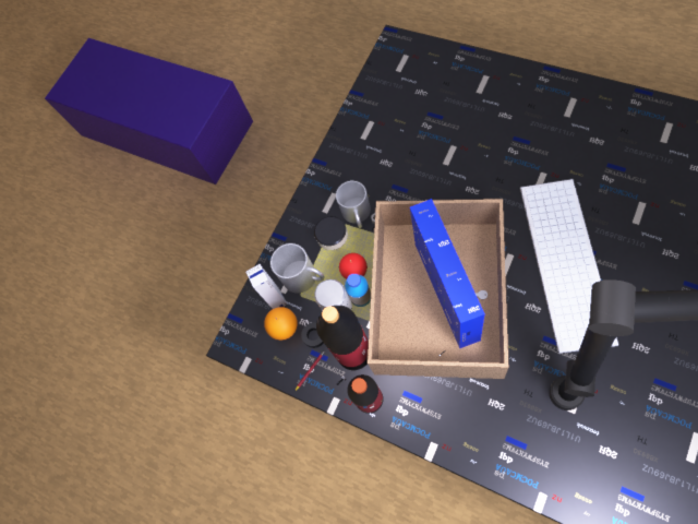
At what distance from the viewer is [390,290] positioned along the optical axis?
4.899 ft

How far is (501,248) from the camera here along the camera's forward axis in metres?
1.365

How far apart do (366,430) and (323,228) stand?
51.8cm

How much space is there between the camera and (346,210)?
1522mm

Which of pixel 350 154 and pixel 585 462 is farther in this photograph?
pixel 350 154

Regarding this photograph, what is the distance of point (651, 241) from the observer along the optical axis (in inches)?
56.58

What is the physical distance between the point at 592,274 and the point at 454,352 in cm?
37.5

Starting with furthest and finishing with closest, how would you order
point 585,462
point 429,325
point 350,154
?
point 350,154 > point 429,325 > point 585,462

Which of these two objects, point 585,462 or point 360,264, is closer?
point 585,462

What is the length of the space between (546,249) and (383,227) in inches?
15.99

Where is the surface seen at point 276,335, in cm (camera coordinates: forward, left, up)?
(144.2, 17.5, -17.7)

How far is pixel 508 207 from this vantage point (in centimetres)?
153.1

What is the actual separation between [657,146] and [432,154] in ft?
1.867

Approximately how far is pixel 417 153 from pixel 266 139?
49.17 inches

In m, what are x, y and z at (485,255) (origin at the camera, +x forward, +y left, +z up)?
(1.488, -0.340, 0.015)

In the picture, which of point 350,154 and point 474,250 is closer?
point 474,250

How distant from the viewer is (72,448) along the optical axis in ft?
7.577

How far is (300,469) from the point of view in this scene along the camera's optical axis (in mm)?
2141

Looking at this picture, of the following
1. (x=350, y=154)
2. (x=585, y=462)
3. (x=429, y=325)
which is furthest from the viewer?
(x=350, y=154)

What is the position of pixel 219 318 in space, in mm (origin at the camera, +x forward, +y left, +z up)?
(2419, 522, -227)

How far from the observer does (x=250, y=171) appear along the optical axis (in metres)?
2.667

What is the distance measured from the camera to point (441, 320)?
4.736 feet

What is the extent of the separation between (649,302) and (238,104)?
84.54 inches
